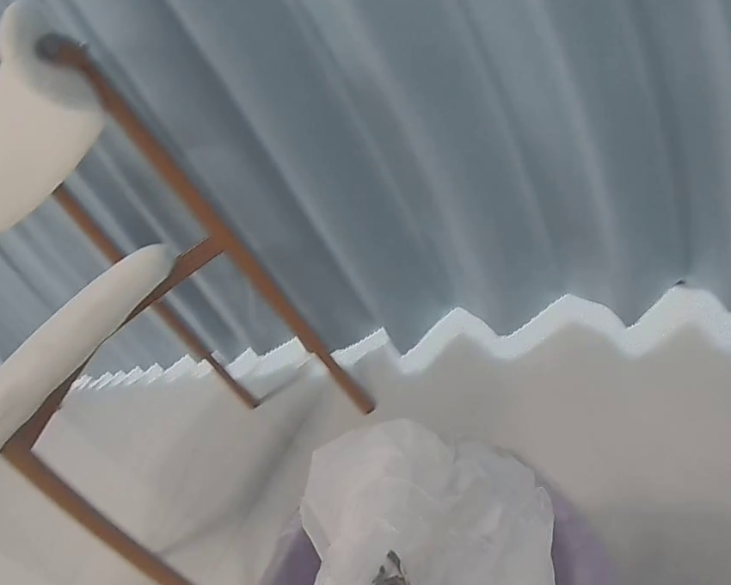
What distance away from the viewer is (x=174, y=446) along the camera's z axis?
3.327 feet

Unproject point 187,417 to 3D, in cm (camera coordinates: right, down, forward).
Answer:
(-47.0, 31.1, 109.2)

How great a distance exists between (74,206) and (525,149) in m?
0.718

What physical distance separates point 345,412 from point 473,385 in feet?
0.792

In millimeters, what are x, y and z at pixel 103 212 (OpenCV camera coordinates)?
(-574, -198, 930)

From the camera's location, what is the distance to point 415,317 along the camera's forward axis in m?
0.789

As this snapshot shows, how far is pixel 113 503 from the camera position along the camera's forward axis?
0.962 m

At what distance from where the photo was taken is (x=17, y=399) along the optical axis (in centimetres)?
34.3

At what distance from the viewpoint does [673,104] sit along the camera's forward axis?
17.97 inches

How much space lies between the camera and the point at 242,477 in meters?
0.777

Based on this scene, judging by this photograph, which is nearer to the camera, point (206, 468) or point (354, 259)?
point (354, 259)

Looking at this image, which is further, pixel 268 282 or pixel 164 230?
pixel 164 230

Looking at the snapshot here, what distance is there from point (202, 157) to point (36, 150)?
26.3 centimetres

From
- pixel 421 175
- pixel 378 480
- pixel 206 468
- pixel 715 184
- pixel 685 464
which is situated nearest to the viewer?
pixel 378 480

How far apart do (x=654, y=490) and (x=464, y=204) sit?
42.8 cm

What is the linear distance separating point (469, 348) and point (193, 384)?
0.858 metres

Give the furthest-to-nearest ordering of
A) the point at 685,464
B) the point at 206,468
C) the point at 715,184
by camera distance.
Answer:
the point at 206,468
the point at 715,184
the point at 685,464

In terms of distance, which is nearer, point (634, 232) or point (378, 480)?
point (378, 480)

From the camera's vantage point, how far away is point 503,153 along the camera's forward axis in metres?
0.596

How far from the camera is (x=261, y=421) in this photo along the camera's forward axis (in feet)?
2.939

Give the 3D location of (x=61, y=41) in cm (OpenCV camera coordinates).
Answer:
(-31.6, -28.3, 40.8)

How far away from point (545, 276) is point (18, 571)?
154.2 cm

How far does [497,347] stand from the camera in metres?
0.708
